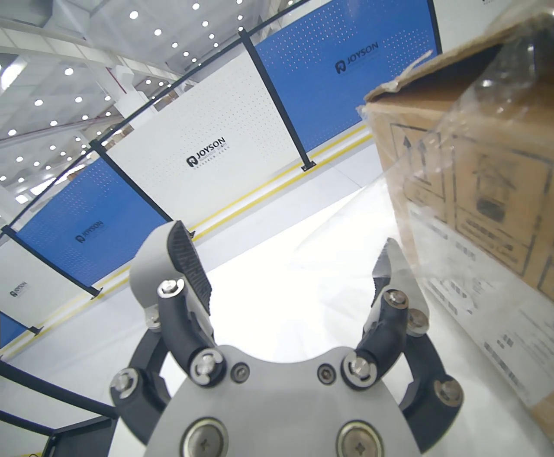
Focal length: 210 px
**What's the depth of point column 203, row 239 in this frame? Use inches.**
Relative to the camera, point column 203, row 239 sits at a depth of 80.9 in.

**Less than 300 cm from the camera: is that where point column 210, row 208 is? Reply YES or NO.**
YES.

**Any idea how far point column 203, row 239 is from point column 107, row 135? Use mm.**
Straight-line distance, point column 203, row 239 to point column 107, row 135: 1168 mm.

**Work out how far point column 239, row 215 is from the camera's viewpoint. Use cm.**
From the lens, point column 239, row 215 is about 205.8 cm away.

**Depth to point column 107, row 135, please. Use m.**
Point column 107, row 135 appears at a camera distance of 1.607 m.

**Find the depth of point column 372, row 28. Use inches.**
The estimated depth of point column 372, row 28 from the camera is 60.2 in.

